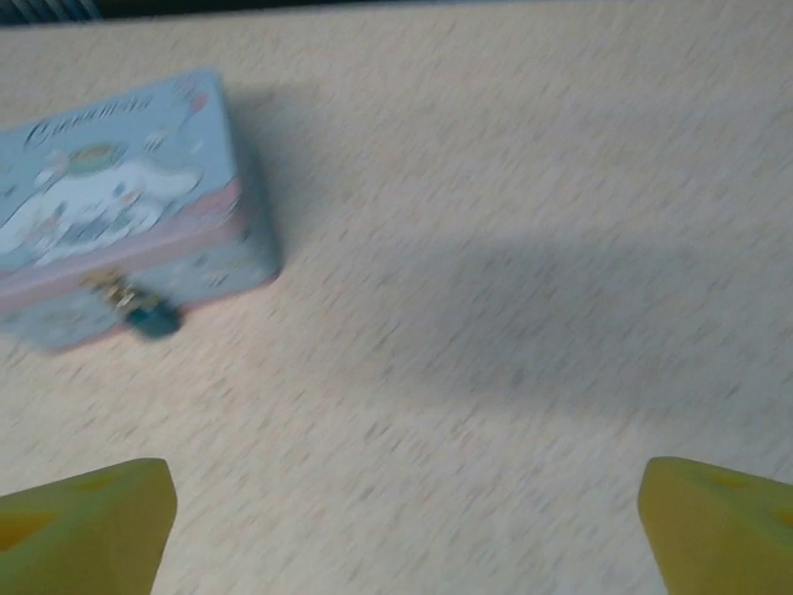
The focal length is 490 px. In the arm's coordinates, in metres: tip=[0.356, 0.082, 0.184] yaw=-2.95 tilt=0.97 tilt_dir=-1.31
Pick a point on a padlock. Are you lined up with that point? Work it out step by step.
Padlock: at (154, 320)
Spot straight below the gripper: (441, 536)
Gap right in the image ≈ -0.168 m
Gap up in the image ≈ 0.120 m
Image right, in the arm's axes = (cos(yaw), sin(yaw)) = (cos(-2.95), sin(-2.95)) = (-0.982, -0.190)
Image up, in the arm's axes = (-sin(yaw), cos(yaw)) = (0.190, -0.982)
Move = gap right × image right + gap up × image up = -0.168 × (-0.982, -0.190) + 0.120 × (0.190, -0.982) = (0.188, -0.086) m
New position = tip + move = (0.356, 0.082) + (0.188, -0.086) = (0.544, -0.004) m
Distance to move = √(0.188² + (-0.086)²) = 0.207 m
Lined up (within 0.02 m)? 0.207 ≥ 0.02, so no
